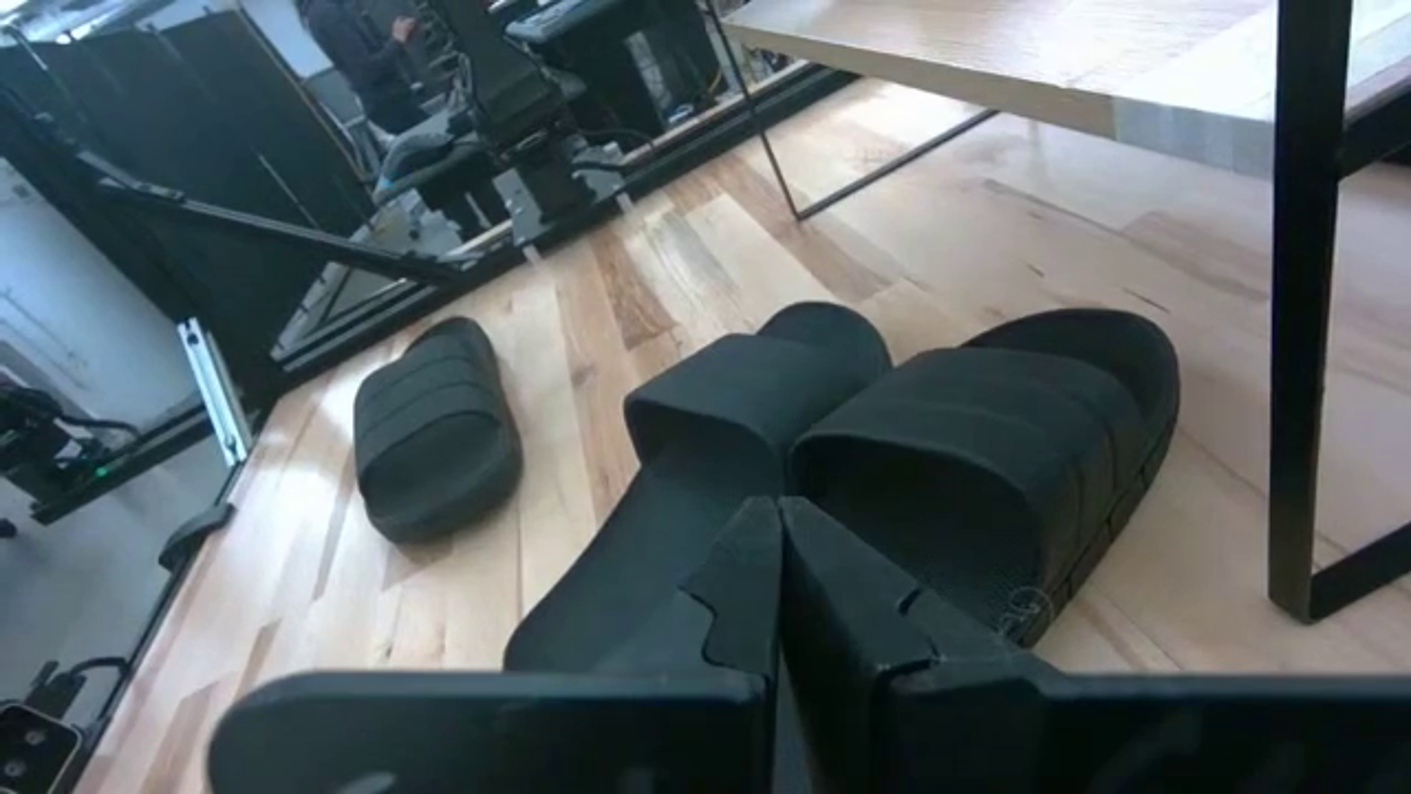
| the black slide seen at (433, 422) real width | 9cm |
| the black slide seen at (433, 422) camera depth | 42cm |
